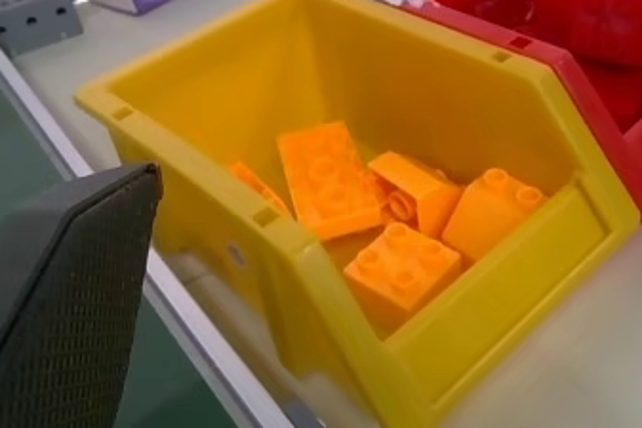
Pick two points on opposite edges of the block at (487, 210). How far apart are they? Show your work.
Physical size ≈ 3.7 cm
Opposite edges: (447, 246), (520, 181)
Size in pixels = sqrt((520 - 447)^2 + (246 - 181)^2) = 98 px
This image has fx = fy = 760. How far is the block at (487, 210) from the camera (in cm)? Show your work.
Distance = focal length * physical size / size in pixels = 760 * 3.7 / 98 = 28.7 cm
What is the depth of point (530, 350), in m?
0.258
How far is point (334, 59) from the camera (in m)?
0.349
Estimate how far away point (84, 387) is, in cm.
7.6
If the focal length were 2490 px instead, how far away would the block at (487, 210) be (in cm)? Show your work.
Distance = focal length * physical size / size in pixels = 2490 * 3.7 / 98 = 94.0 cm
